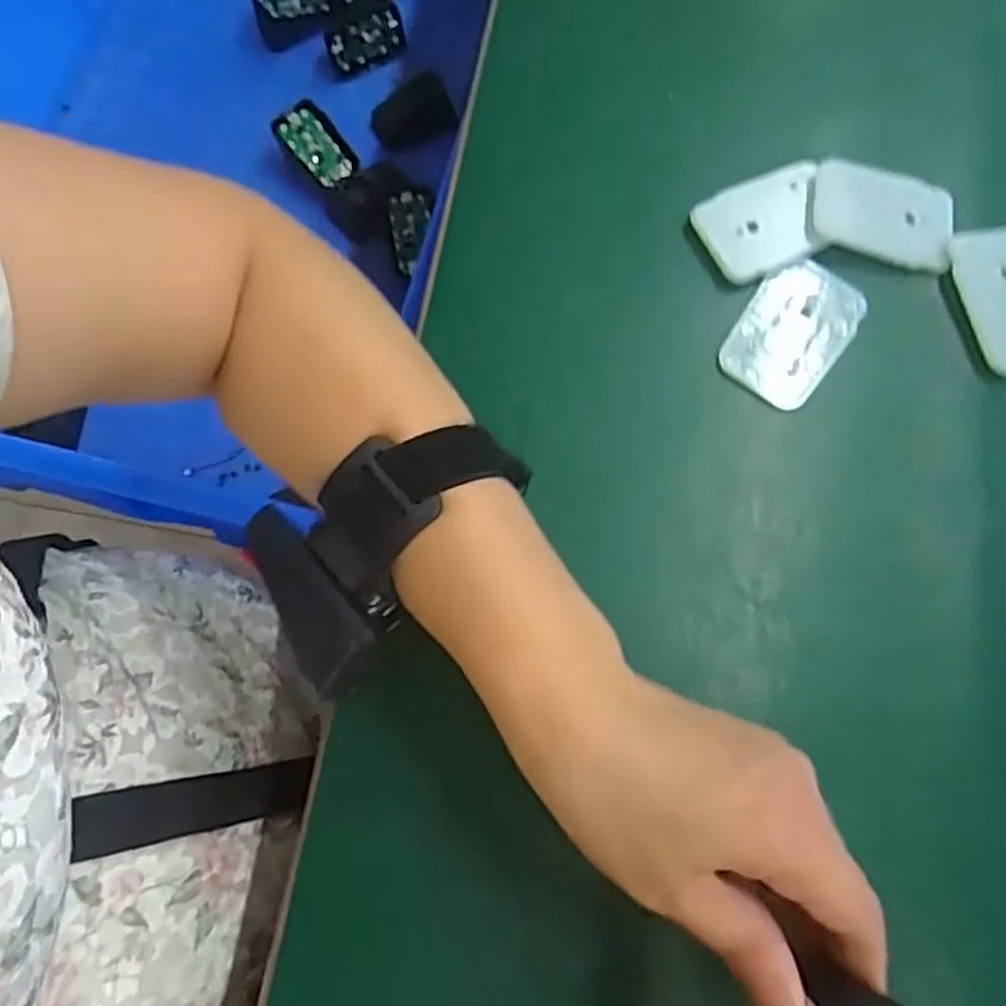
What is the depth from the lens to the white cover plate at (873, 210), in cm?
35.4
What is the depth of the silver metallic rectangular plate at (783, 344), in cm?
34.0
